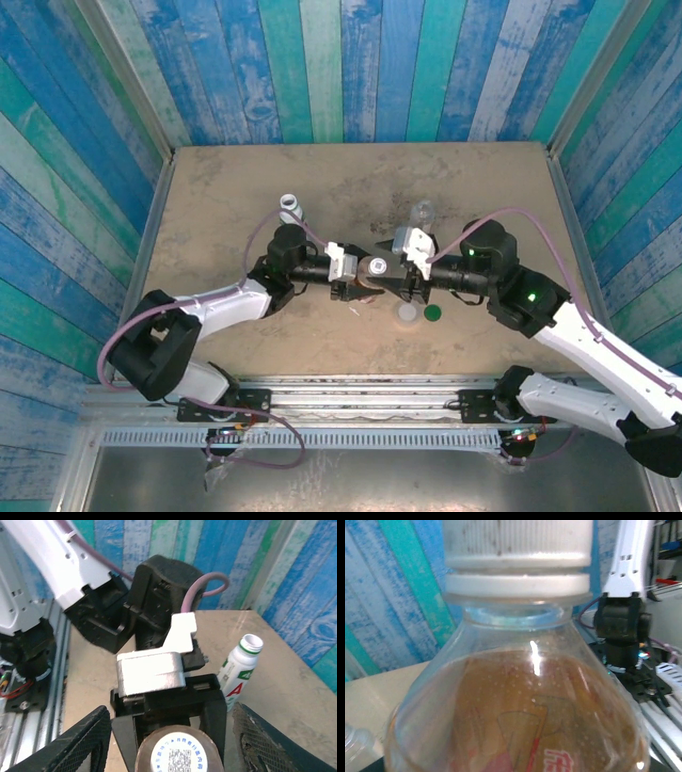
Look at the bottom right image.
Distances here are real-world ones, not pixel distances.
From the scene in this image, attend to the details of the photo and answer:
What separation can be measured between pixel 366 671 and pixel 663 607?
3.288 feet

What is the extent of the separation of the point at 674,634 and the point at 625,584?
260mm

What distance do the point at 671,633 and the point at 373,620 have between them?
838 millimetres

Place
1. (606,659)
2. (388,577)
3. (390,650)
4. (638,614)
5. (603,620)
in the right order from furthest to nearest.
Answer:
1. (390,650)
2. (388,577)
3. (606,659)
4. (603,620)
5. (638,614)

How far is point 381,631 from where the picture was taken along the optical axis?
662 millimetres

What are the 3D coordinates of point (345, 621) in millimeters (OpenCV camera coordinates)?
(-532, -78, 641)

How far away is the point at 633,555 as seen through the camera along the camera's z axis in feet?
1.069

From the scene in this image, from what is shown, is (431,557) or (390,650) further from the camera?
(390,650)

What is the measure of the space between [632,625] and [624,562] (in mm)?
105

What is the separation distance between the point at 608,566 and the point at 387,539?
0.617 meters

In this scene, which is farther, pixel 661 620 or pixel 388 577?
pixel 388 577

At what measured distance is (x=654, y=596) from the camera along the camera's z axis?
2.103 ft

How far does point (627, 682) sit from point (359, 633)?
77.7 cm

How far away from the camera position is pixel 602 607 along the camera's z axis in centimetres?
34.9

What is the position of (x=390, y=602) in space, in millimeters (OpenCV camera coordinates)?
(-376, -135, 621)

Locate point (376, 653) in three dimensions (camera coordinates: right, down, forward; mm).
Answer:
(-476, 25, 699)

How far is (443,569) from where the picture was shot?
58.5 cm

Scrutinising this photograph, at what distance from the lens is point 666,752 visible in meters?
0.264

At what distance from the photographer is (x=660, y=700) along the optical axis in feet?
1.081

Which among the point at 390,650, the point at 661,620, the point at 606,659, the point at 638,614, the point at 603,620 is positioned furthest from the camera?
the point at 390,650

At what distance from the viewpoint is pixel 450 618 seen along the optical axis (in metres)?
0.656

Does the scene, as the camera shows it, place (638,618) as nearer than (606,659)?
Yes

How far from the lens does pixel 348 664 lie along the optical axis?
0.682 metres
